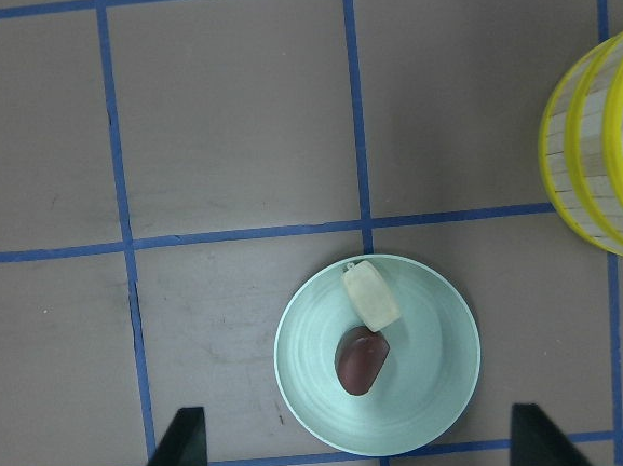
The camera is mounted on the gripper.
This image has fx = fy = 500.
What's the range from the camera to the spot at 61,201, in centimetres? No need to be exact. Answer in a sentence.
The spot at 61,201 sits about 51 cm away.
Depth reading at the spot at 266,180, in centimetres? No need to be exact. Tell me briefly.
About 50 cm from the camera.
Find the distance between the spot at 37,109 and the camera. Measure in centimetres. No need to be exact. Tell me briefly.
Estimated at 50 cm.
Is the spot at 73,434 less than 30 cm out from the lens?
No.
Estimate how far from the lens the spot at 274,219 is. Measure in centimetres. No need to be exact. Tell me briefly.
Close to 50 cm.
What is the depth value of the spot at 323,442, in centimetres? No need to be exact. Tell me briefly.
About 52 cm from the camera.
How far is the spot at 323,442 to the spot at 37,109, in centimetres? No need to be exact. Answer in a sentence.
It's about 44 cm.
